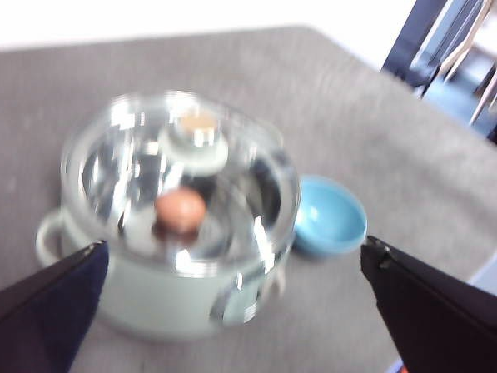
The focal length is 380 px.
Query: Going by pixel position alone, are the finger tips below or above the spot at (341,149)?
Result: Below.
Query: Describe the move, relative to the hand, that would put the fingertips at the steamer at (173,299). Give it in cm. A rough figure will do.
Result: 6 centimeters left / 15 centimeters down / 16 centimeters forward.
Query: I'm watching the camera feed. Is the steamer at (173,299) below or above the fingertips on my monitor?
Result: Below.
